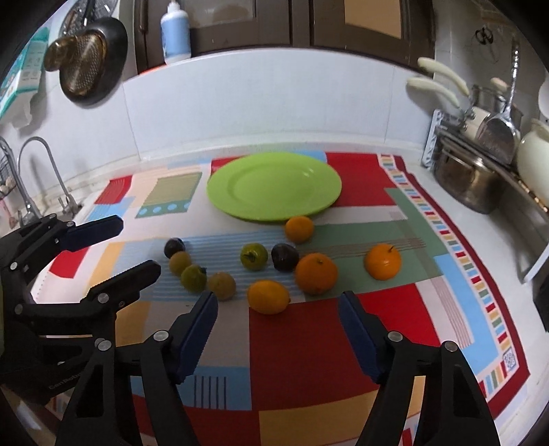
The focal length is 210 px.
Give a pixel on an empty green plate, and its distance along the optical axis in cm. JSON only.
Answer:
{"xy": [275, 187], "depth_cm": 34.6}

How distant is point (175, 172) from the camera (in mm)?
404

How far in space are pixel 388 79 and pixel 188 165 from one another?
0.481 meters

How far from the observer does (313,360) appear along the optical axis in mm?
156

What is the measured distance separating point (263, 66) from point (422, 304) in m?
0.456

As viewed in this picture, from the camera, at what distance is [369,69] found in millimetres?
306

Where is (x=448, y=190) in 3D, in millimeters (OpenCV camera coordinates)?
(381, -100, 348)

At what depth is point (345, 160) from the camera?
41.3 cm

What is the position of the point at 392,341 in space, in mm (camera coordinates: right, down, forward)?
(46, 42, 68)

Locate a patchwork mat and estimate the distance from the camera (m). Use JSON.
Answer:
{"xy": [309, 343], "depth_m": 0.168}

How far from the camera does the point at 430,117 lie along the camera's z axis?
0.368 metres

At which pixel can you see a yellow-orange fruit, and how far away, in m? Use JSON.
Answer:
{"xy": [268, 296], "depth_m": 0.176}

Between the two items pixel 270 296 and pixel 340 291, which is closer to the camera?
pixel 270 296

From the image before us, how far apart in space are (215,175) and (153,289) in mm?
223

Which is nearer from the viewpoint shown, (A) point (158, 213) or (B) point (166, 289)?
(B) point (166, 289)

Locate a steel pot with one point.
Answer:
[470, 185]

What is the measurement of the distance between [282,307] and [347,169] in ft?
1.058

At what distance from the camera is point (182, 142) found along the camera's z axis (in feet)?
1.306

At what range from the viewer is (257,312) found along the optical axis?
192 millimetres

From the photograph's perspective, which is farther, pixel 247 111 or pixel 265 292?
pixel 247 111

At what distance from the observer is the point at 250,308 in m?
0.194

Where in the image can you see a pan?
[86,65]
